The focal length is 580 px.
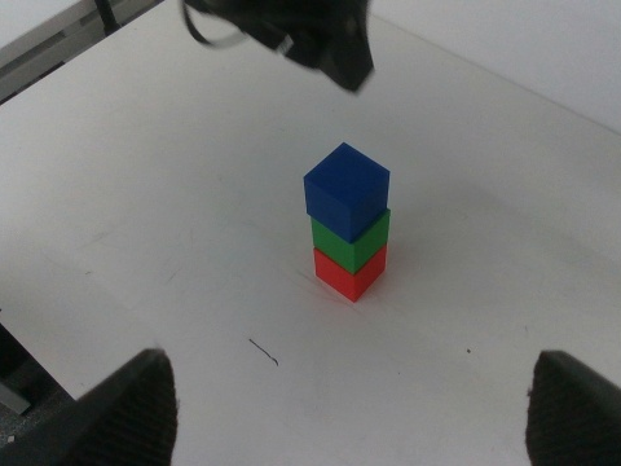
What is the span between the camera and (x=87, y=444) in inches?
3.15

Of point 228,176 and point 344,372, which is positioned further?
point 228,176

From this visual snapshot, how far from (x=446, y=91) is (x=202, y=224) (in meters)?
0.333

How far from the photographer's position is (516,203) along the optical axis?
613 mm

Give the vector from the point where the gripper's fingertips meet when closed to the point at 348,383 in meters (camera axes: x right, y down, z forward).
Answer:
(0.024, 0.101, 0.396)

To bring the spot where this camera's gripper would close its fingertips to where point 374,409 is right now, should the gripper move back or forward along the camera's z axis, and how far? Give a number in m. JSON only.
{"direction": "forward", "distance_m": 0.383}

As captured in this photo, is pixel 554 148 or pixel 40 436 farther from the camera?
pixel 554 148

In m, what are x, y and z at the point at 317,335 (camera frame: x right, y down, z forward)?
(0.007, 0.095, 0.541)

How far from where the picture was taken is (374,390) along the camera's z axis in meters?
0.511

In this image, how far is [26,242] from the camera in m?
0.614

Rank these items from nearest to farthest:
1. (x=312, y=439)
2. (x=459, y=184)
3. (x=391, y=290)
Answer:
(x=312, y=439)
(x=391, y=290)
(x=459, y=184)

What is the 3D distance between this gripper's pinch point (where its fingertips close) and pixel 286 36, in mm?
248

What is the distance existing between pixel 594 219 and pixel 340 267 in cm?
28.1

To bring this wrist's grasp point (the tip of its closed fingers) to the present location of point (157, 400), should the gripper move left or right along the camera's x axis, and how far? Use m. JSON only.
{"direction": "left", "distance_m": 0.036}

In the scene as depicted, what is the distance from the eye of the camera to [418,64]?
0.731 m

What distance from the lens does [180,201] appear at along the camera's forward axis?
632 millimetres

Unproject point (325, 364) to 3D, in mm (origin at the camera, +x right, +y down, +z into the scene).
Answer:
(13, 118, 525)

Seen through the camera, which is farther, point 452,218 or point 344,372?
point 452,218

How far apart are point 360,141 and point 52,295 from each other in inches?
14.16

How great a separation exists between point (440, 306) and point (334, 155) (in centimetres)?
19.1

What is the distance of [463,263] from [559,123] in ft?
0.736

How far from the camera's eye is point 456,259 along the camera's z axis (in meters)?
0.580

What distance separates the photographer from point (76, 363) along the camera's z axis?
1.771 feet

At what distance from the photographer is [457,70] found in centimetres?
72.0

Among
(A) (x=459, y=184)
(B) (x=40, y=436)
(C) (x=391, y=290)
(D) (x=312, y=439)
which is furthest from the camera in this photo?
(A) (x=459, y=184)

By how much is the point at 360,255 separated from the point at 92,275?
0.904ft

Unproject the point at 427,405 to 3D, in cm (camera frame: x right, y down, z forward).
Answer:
(10.0, 14.8, 50.1)
